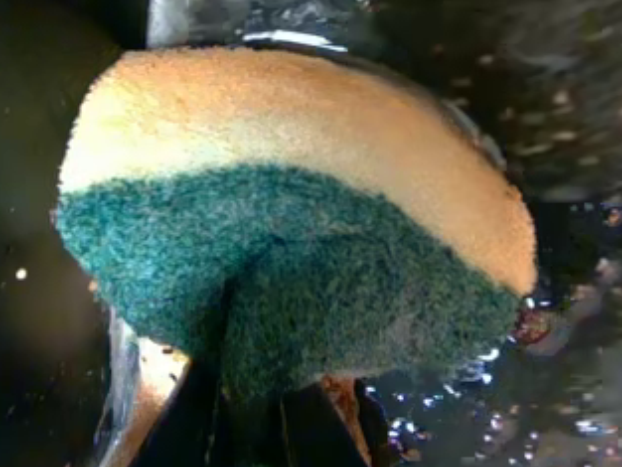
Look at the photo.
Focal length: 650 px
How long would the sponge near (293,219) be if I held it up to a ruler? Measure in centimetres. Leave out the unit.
5.9

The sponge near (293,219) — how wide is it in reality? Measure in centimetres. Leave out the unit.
4.1

